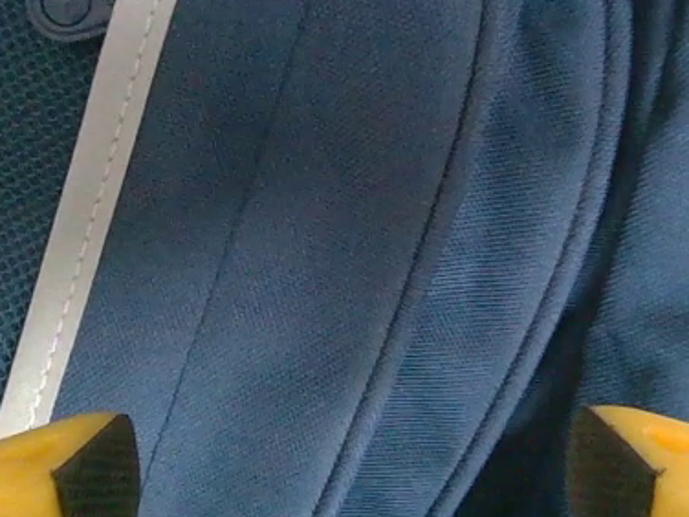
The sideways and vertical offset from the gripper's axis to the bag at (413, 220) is 0.4 in right and 0.5 in up.
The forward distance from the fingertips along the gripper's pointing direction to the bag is 1.5 in.
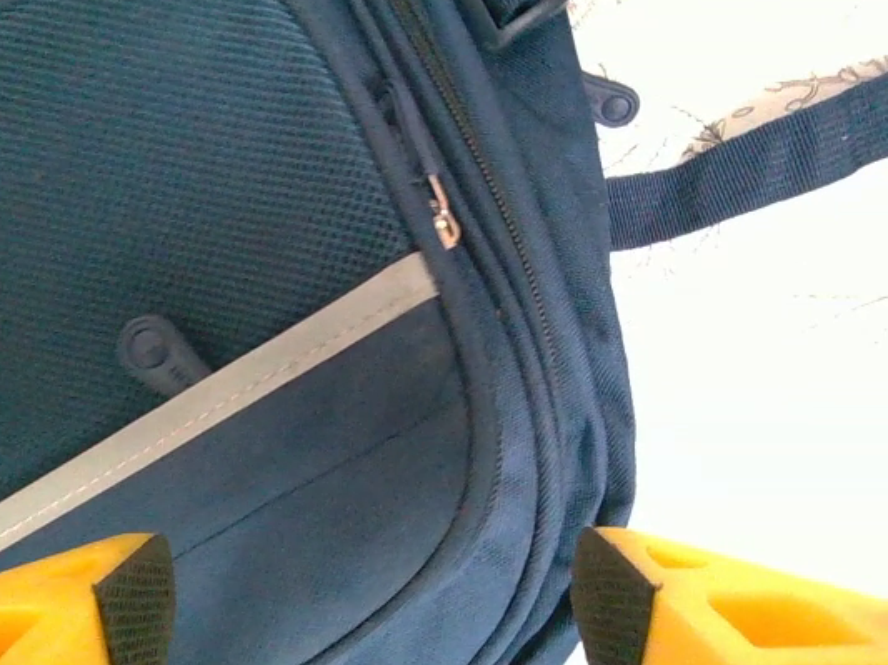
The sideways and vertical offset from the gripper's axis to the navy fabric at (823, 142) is 5.4 in right and 1.4 in up.
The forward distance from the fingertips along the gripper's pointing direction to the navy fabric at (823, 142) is 5.1 in.
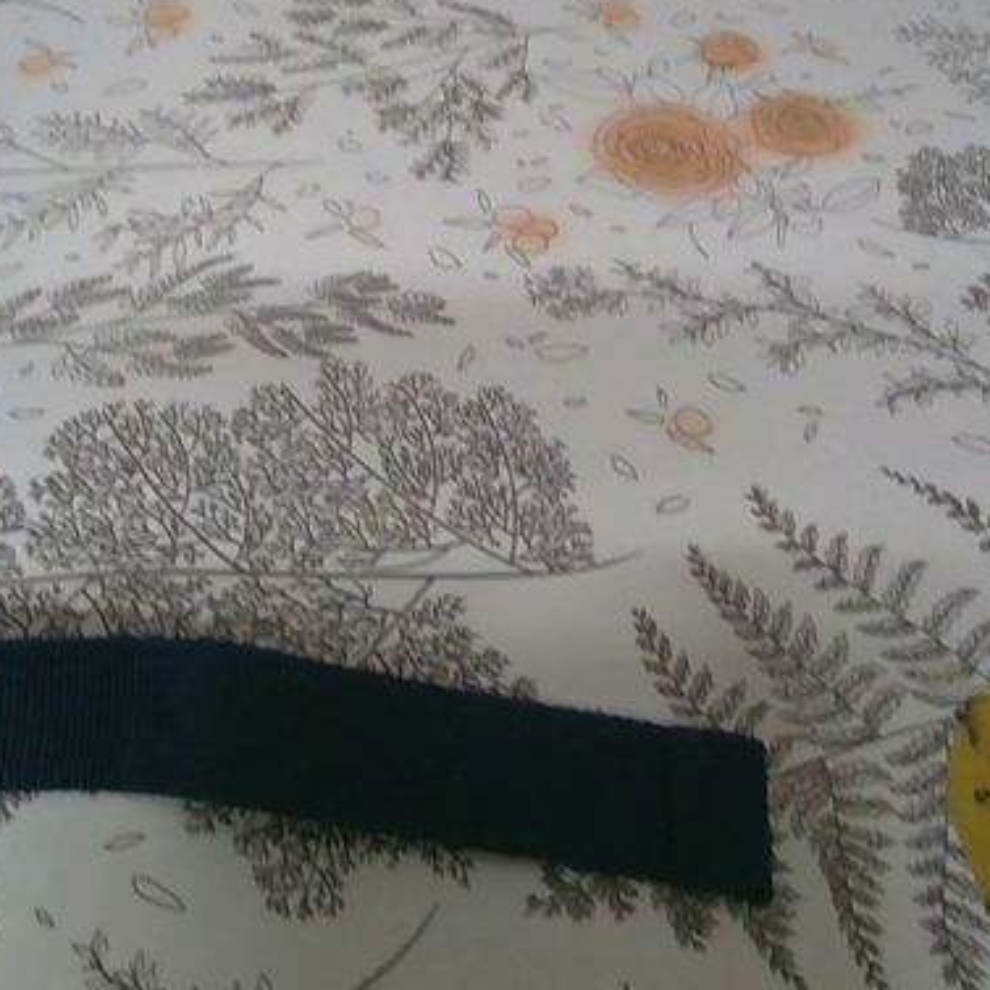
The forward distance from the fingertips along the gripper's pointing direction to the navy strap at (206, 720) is 2.0 in.
